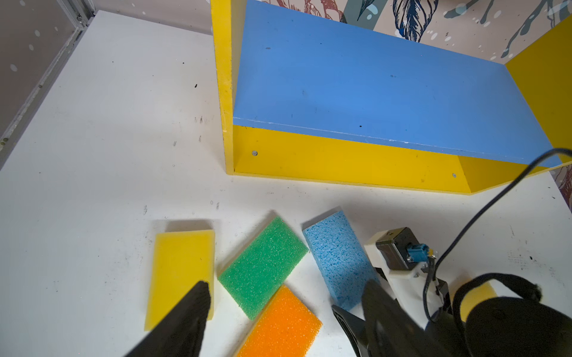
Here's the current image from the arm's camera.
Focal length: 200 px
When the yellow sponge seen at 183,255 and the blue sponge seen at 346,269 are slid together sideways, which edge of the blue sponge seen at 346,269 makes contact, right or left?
left
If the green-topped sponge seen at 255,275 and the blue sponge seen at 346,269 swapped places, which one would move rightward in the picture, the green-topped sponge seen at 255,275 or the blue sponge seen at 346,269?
the green-topped sponge
